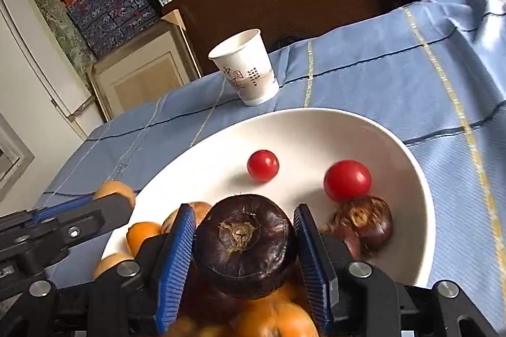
If a reach ended at the small red tomato located at (348, 181) instead of the paper cup, which way must the arm go to fix it, right or left? Format: JSON -> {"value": "left"}
Towing the paper cup and the small red tomato located at (348, 181) away from the lens together, is the paper cup the trailing one? Format: JSON -> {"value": "no"}
Which way would a fan aimed from the small red tomato located at (348, 181) at the paper cup push the air, left or right as seen by the camera? Format: JSON -> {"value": "left"}
